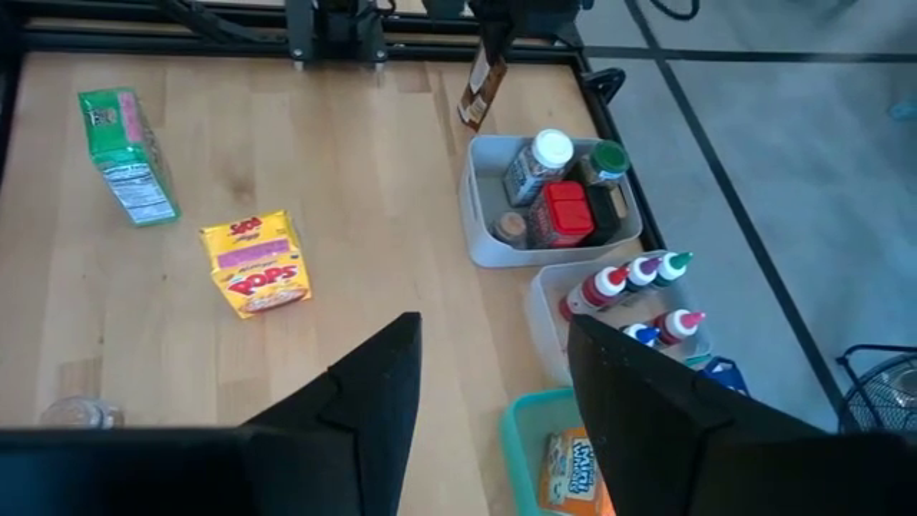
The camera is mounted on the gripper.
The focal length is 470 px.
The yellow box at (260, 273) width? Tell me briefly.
7.0 cm wide.
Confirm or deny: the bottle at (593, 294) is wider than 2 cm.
Yes
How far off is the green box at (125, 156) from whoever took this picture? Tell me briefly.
It's about 38.4 cm away.
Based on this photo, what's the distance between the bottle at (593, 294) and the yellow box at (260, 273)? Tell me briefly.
It comes to 32.7 cm.
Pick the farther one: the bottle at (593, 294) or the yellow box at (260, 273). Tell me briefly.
The bottle is the more distant one.
